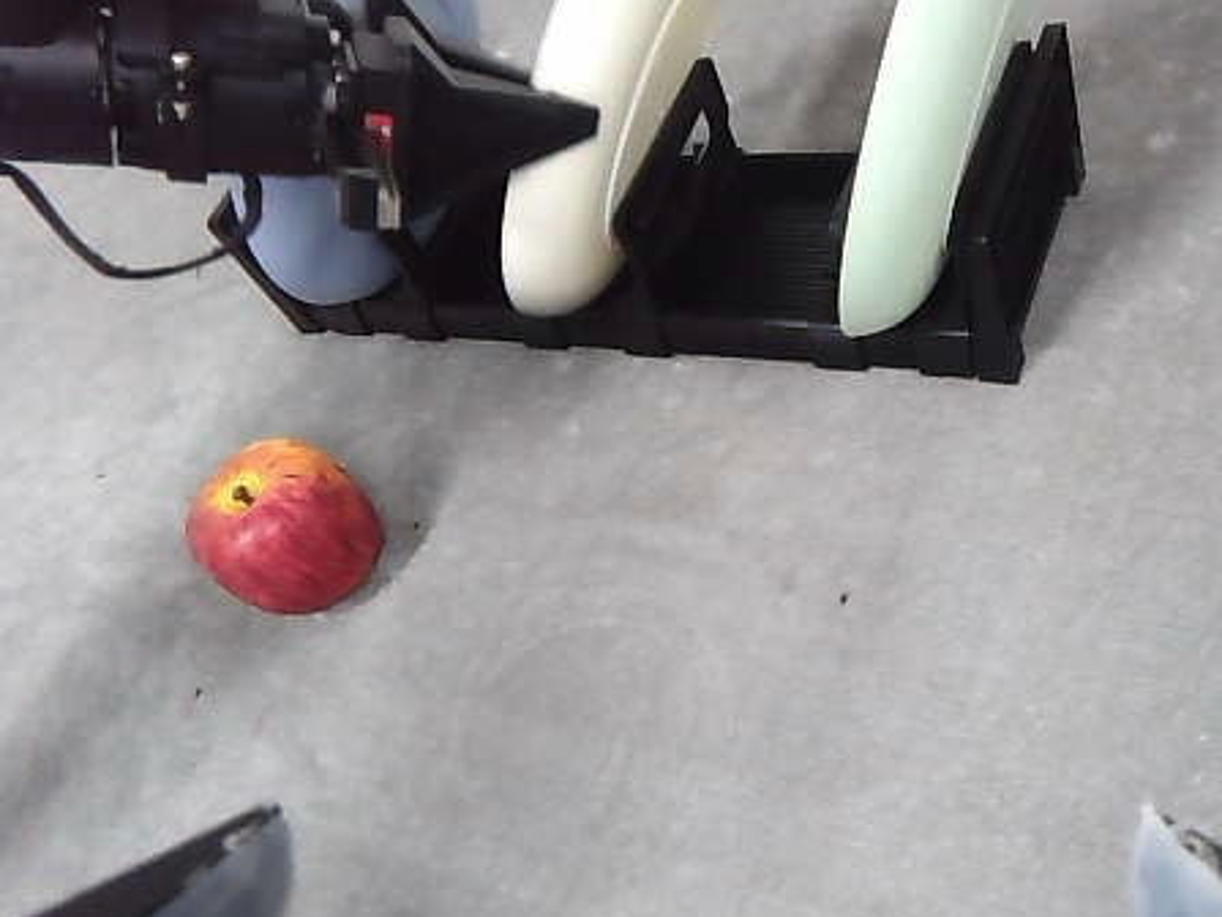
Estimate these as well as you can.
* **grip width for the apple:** 7.4 centimeters.
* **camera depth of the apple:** 51.0 centimeters.
